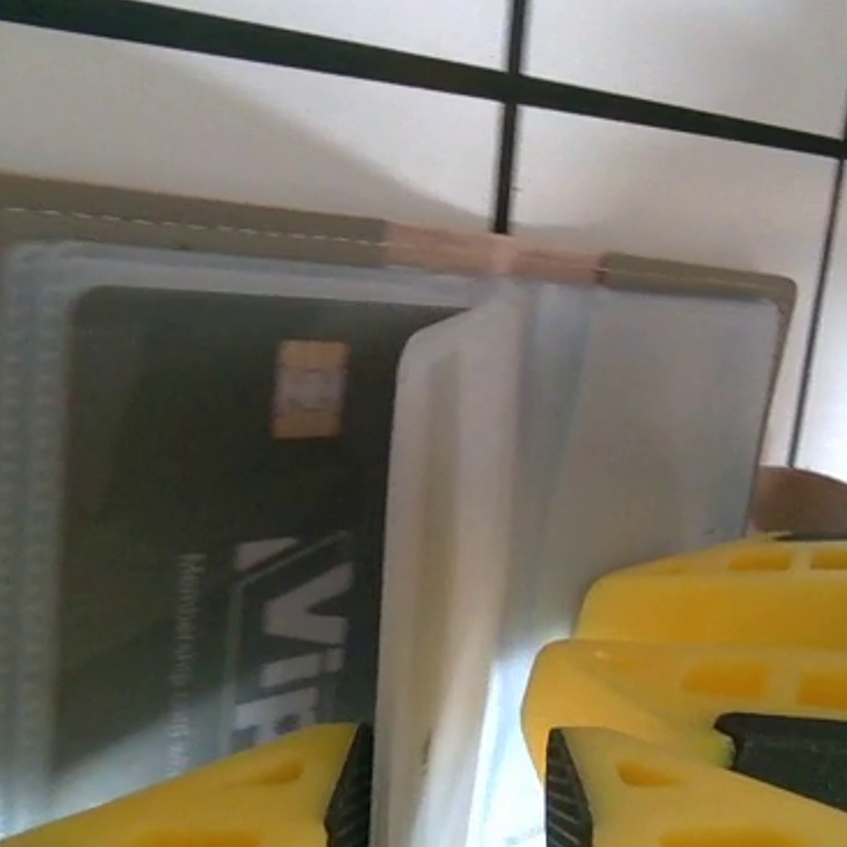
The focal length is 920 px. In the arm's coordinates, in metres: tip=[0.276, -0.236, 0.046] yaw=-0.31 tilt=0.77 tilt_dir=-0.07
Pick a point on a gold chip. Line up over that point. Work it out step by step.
Gold chip: at (311, 387)
Where the gripper would land: (297, 655)
Offset right in the image: about 0.003 m
Offset up in the image: about 0.033 m
Image right, in the arm's axes = (cos(yaw), sin(yaw)) = (cos(-0.31), sin(-0.31)) = (0.952, -0.305)
Image up, in the arm's axes = (-sin(yaw), cos(yaw)) = (0.305, 0.952)
Move = offset right * image right + offset up * image up = 0.003 * (0.952, -0.305) + 0.033 * (0.305, 0.952) = (0.013, 0.031) m
Target = tip + move = (0.276, -0.236) + (0.013, 0.031) = (0.289, -0.205) m
Distance to move = sqrt(0.013^2 + 0.031^2) = 0.034 m
Lined up before the move (within 0.02 m)? 0.034 >= 0.02, so no
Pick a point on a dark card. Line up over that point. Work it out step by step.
Dark card: at (177, 544)
Where the gripper would land: (297, 655)
Offset right in the image: about -0.014 m
Offset up in the image: about 0.019 m
Image right, in the arm's axes = (cos(yaw), sin(yaw)) = (cos(-0.31), sin(-0.31)) = (0.952, -0.305)
Image up, in the arm's axes = (-sin(yaw), cos(yaw)) = (0.305, 0.952)
Move = offset right * image right + offset up * image up = -0.014 * (0.952, -0.305) + 0.019 * (0.305, 0.952) = (-0.008, 0.022) m
Target = tip + move = (0.276, -0.236) + (-0.008, 0.022) = (0.268, -0.214) m
Distance to move = sqrt((-0.008)^2 + 0.022^2) = 0.023 m
Lined up before the move (within 0.02 m)? 0.023 >= 0.02, so no
